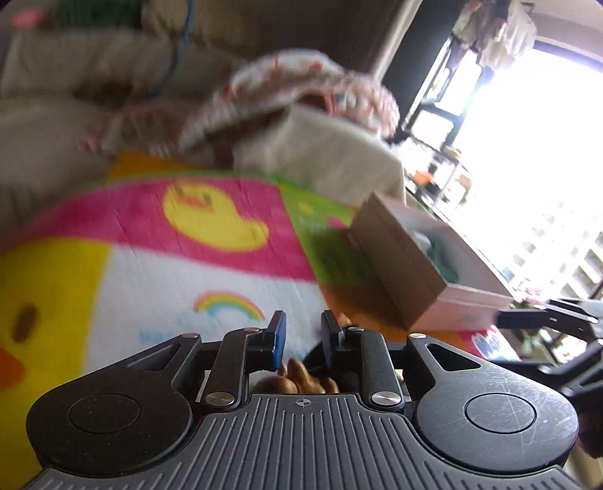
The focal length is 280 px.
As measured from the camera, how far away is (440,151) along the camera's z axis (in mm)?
2075

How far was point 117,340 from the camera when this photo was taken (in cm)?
13.8

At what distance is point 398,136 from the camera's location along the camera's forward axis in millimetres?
2492

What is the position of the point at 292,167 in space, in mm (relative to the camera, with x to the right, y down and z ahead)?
(-16, -137, 462)

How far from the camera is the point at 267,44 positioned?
0.825 metres

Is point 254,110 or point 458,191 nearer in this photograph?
point 254,110

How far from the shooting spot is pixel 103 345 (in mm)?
130

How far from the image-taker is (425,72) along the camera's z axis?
931 millimetres

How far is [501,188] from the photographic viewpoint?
2.028 m

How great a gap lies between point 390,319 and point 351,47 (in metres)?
0.867

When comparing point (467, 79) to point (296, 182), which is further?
point (467, 79)

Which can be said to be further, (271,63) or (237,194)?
(271,63)

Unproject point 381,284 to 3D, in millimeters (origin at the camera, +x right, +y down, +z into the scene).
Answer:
(97, 43, 334)

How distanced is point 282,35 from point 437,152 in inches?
71.03

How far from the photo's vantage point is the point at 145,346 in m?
0.146

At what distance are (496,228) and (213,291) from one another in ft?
8.540

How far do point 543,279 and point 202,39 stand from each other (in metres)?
2.688

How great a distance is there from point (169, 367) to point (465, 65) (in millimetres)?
2477

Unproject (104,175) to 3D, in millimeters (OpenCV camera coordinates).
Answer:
(-352, -132, 400)

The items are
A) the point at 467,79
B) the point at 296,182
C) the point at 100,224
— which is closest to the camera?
the point at 100,224

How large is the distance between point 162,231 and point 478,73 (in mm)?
2983

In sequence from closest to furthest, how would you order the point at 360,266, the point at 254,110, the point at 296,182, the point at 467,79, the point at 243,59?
1. the point at 360,266
2. the point at 254,110
3. the point at 296,182
4. the point at 243,59
5. the point at 467,79

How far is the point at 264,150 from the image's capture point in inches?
16.19
